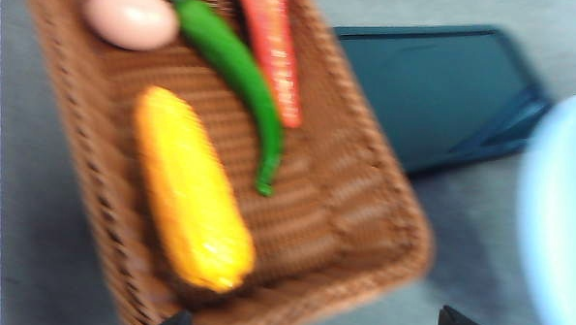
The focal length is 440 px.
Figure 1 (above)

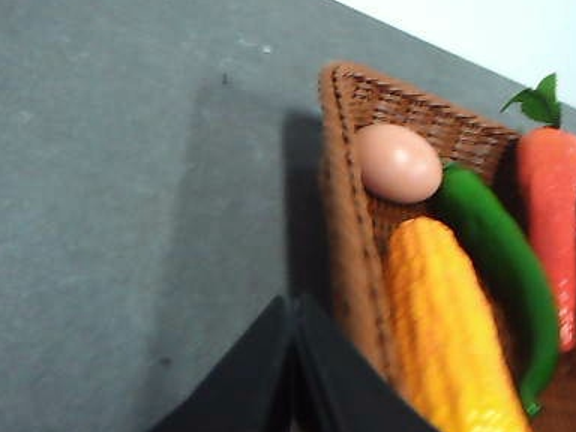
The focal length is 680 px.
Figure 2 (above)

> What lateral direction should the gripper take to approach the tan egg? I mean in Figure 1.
left
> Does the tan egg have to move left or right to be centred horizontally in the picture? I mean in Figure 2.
left
